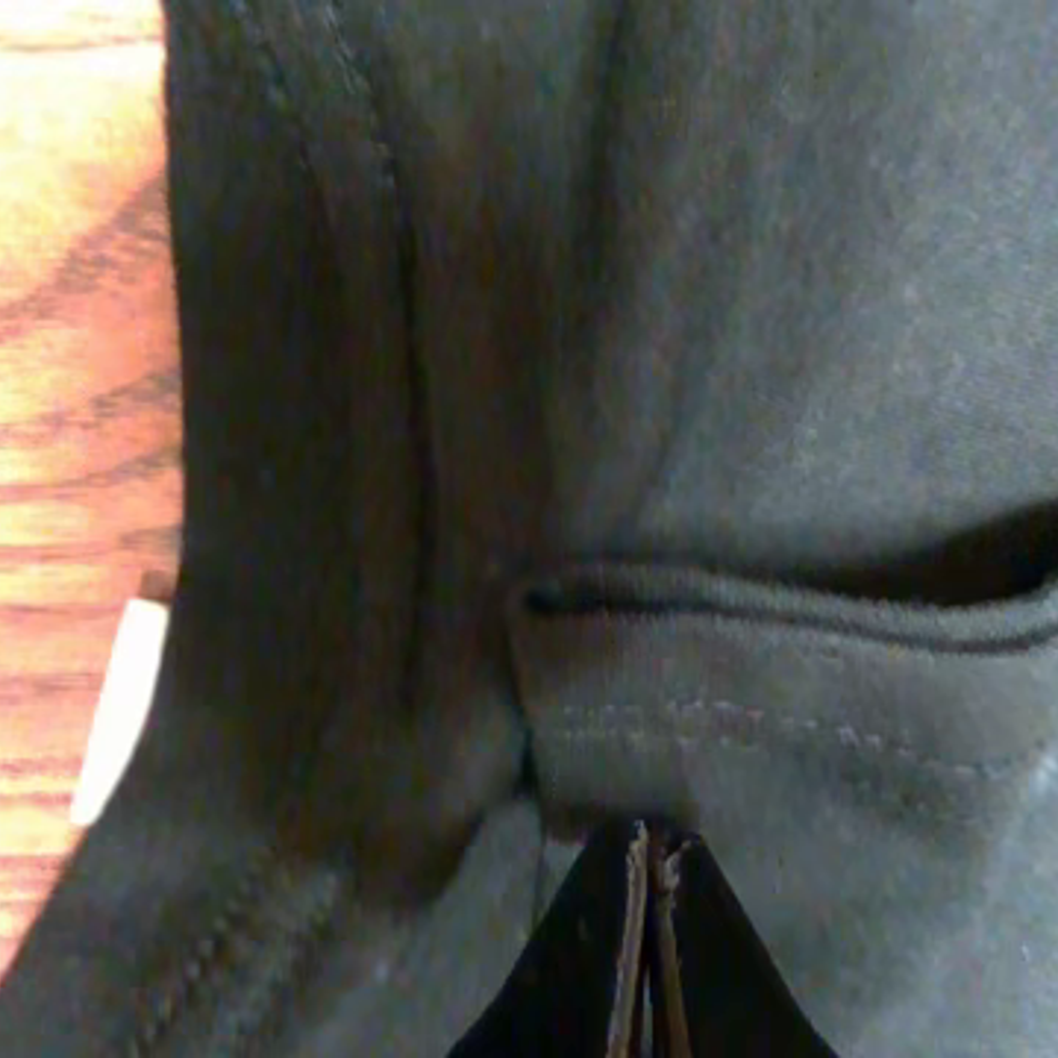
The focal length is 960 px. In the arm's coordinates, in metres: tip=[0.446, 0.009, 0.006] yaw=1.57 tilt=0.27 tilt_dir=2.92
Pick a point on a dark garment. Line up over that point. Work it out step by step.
Dark garment: at (891, 395)
Spot straight below the gripper: (640, 815)
Offset right in the image ≈ 0.025 m
Offset up in the image ≈ 0.046 m
Image right, in the arm's axes = (cos(yaw), sin(yaw)) = (cos(1.57), sin(1.57)) = (0.001, 1.000)
Image up, in the arm's axes = (-sin(yaw), cos(yaw)) = (-1.000, 0.001)
Move = offset right × image right + offset up × image up = 0.025 × (0.001, 1.000) + 0.046 × (-1.000, 0.001) = (-0.046, 0.025) m
New position = tip + move = (0.446, 0.009) + (-0.046, 0.025) = (0.400, 0.034) m
Length of the move = √((-0.046)² + 0.025²) = 0.052 m
Lined up to begin with (within 0.02 m)? 0.052 ≥ 0.02, so no
